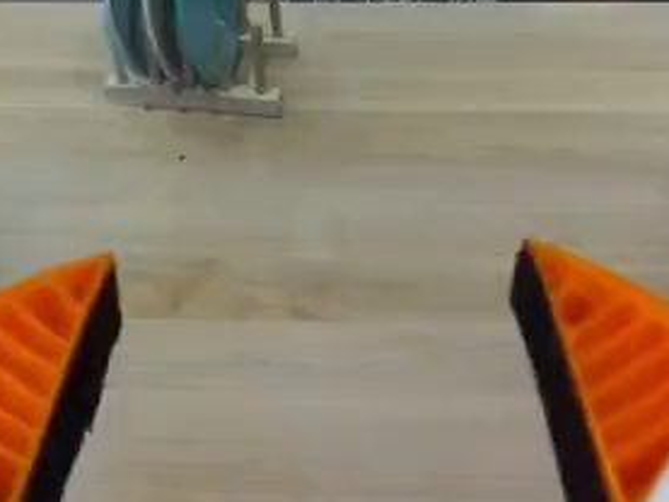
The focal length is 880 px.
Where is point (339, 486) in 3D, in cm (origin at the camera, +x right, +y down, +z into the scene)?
(0.2, 11.8, 44.8)

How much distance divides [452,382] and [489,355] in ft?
0.092

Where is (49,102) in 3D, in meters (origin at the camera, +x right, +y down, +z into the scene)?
(-0.208, -0.108, 0.631)

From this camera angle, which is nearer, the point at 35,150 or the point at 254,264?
the point at 254,264

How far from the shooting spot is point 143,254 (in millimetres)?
541

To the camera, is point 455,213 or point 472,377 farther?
point 455,213

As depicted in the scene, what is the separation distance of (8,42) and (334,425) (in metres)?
0.418

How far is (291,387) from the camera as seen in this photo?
1.586 feet

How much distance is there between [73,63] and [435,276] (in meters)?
0.328

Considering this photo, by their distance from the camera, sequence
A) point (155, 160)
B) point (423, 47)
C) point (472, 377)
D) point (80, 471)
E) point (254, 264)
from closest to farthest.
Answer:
point (80, 471) < point (472, 377) < point (254, 264) < point (155, 160) < point (423, 47)

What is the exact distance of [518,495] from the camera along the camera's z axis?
1.468 ft

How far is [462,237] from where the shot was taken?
0.555 metres

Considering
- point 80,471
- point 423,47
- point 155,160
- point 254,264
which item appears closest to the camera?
point 80,471

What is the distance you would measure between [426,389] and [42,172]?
29.5 centimetres

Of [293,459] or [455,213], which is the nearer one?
[293,459]

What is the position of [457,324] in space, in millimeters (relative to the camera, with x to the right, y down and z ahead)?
(70, 42, 513)

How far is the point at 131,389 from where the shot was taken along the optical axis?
0.479m

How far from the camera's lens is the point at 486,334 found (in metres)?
0.509

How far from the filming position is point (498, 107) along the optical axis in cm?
63.6

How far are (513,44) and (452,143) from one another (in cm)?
12.4

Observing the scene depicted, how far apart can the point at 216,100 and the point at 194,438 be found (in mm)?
256

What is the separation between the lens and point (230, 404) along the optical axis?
476mm

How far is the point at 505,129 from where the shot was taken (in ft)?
2.036
